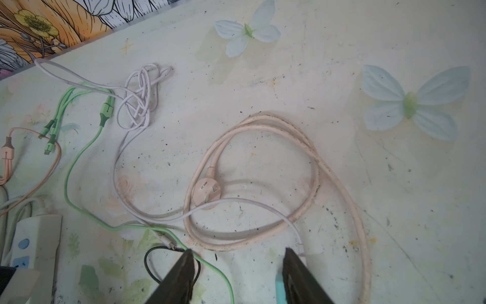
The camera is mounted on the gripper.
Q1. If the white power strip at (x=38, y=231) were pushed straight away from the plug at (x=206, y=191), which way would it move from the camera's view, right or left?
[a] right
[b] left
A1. [b]

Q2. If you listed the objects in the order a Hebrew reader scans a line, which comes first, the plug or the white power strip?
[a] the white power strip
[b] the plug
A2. [b]

